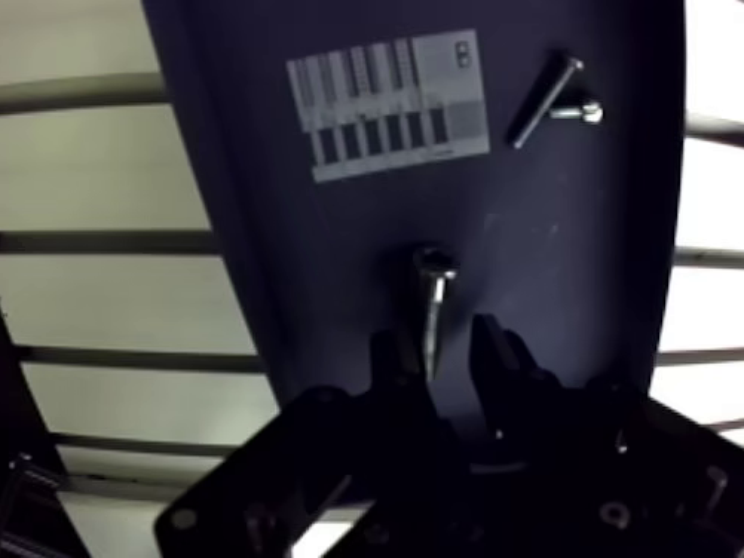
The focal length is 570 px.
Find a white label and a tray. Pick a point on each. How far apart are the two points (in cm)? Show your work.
White label: pixel (386, 104), depth: about 14.7 cm
Tray: pixel (581, 253), depth: about 17.5 cm
Gap across the image: about 7.6 cm
Depth gap = 17.5 - 14.7 = 2.8 cm
Total distance = sqrt(gap across the image^2 + depth gap^2) = sqrt(7.6^2 + 2.8^2) = 8.1 cm
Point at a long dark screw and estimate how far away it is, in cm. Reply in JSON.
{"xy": [545, 101], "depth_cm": 14.3}
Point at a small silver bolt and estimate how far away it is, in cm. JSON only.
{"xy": [581, 113], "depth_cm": 14.3}
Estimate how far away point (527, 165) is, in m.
0.16
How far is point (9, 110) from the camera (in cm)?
15.1
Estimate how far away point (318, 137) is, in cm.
15.1
